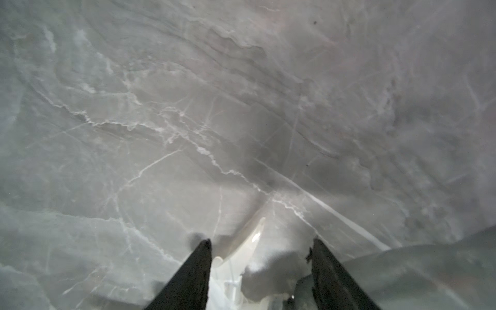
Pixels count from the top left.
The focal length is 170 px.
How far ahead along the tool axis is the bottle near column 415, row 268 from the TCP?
0.015 m
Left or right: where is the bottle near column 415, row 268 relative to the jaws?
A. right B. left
A. right
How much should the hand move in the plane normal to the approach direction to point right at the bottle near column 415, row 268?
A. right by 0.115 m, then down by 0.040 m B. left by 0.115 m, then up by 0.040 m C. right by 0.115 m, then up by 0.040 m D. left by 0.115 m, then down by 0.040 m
A. right by 0.115 m, then down by 0.040 m
